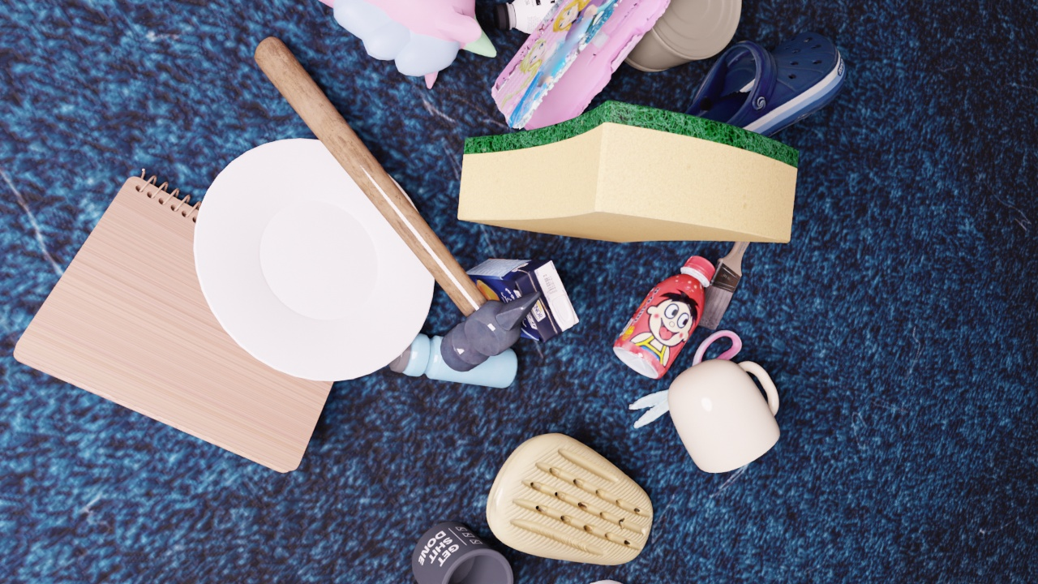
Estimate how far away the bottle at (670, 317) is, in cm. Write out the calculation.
Edge pixels: (706, 259), (633, 370)
True span: about 14.2 cm
Apparent span = sqrt((706 - 633)^2 + (370 - 259)^2) = 133 px
Focal length: about 740 px
Distance from the camera = focal length * true span / apparent span = 740 * 14.2 / 133 = 79.0 cm
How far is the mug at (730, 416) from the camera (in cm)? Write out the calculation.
Edge pixels: (723, 359), (723, 472)
True span: about 12.1 cm
Apparent span = 472 - 359 = 113 px
Distance from the camera = focal length * true span / apparent span = 740 * 12.1 / 113 = 79.2 cm
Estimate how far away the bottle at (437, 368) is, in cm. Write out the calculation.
Edge pixels: (400, 355), (517, 372)
True span: about 11.0 cm
Apparent span = sqrt((517 - 400)^2 + (372 - 355)^2) = 118 px
Distance from the camera = focal length * true span / apparent span = 740 * 11.0 / 118 = 69.0 cm
